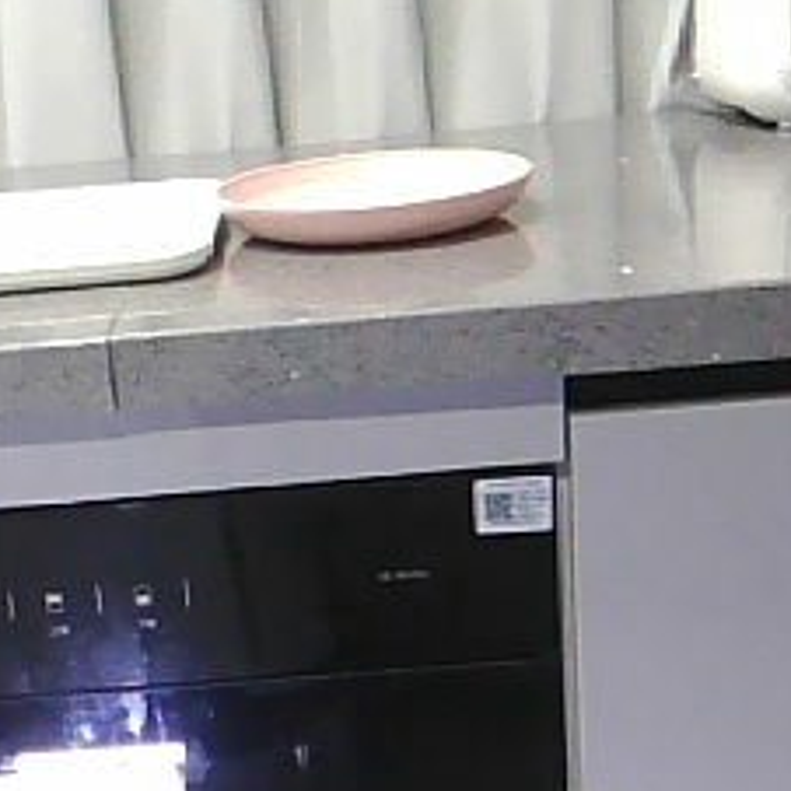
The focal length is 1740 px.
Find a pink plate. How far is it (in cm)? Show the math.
Position in the image: (327, 218)
Opposite edges: (226, 210), (522, 185)
Span in the image = sqrt((522 - 226)^2 + (210 - 185)^2) = 297 px
Physical span: about 17.4 cm
Depth = focal length * physical span / span in the image = 1740 * 17.4 / 297 = 101.9 cm
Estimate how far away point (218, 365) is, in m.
0.864
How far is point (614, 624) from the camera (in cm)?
92.6
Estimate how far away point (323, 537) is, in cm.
91.3
